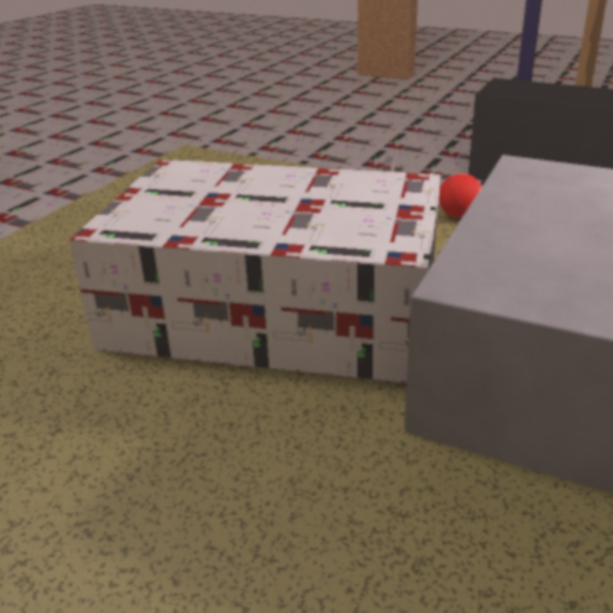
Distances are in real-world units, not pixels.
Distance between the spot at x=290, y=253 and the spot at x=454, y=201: 26.7 cm
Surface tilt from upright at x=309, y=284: 0 deg
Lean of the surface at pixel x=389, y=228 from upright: 90 deg
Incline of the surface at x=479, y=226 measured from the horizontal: 0 deg
